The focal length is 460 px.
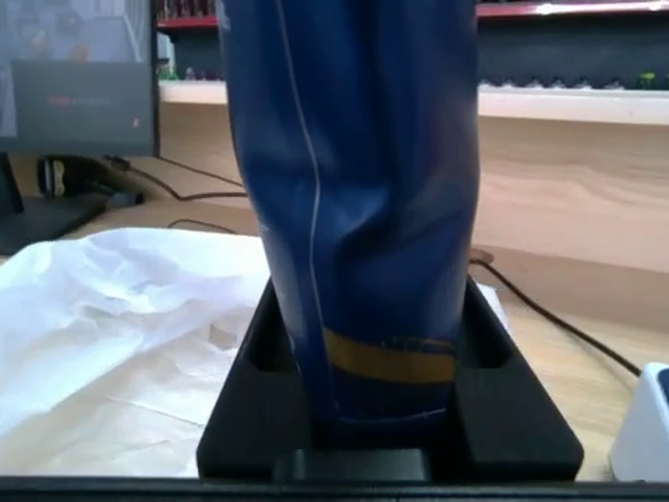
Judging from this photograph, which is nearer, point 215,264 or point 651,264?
point 215,264

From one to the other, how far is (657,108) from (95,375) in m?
0.450

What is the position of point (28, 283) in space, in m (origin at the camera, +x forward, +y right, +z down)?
(0.240, -0.162, 0.017)

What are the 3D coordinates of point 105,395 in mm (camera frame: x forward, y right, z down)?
(288, -145, 92)

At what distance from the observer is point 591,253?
50.3 cm

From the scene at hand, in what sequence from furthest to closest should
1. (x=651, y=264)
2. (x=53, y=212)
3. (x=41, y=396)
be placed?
1. (x=53, y=212)
2. (x=651, y=264)
3. (x=41, y=396)

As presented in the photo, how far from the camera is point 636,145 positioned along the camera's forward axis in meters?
0.452

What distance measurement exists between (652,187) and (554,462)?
49.8 cm

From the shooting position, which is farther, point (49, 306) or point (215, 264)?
point (215, 264)

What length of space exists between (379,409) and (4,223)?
2.211 feet

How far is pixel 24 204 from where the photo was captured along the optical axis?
0.650 metres

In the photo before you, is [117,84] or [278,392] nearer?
[278,392]

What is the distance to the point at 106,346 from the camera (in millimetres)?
294

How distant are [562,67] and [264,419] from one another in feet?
6.696

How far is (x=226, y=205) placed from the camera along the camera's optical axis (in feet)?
2.153

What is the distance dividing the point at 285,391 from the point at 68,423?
246 millimetres

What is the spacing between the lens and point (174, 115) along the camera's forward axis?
0.637 meters

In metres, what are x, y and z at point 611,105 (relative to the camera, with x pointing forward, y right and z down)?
(0.371, 0.224, -0.118)

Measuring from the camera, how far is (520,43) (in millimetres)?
1791

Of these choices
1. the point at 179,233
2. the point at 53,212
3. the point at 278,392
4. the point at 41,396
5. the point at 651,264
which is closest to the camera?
the point at 278,392

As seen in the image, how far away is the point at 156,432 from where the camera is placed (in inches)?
10.74

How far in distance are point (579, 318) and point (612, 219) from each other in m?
0.146

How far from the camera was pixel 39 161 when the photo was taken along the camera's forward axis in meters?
0.669
